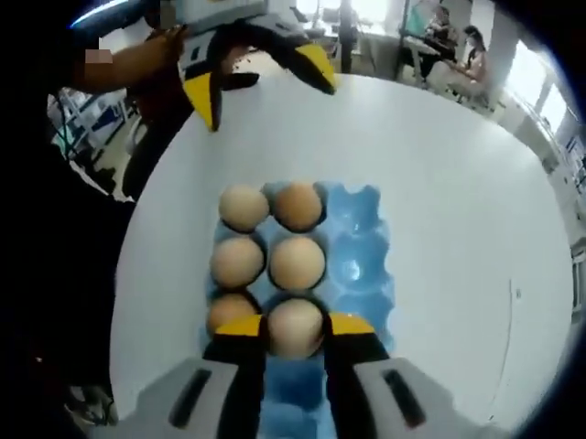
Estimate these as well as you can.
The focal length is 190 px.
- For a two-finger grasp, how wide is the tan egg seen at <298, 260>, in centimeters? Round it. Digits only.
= 4
